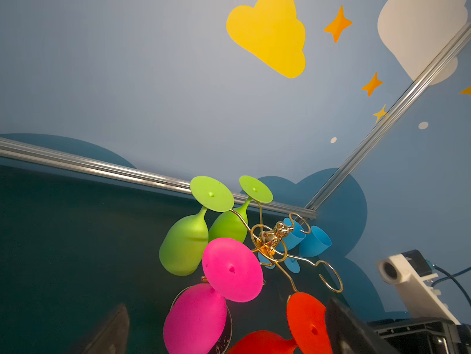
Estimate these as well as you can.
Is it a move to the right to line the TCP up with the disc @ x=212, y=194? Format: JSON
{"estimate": false}
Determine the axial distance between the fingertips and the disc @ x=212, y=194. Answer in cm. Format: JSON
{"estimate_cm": 21.6}
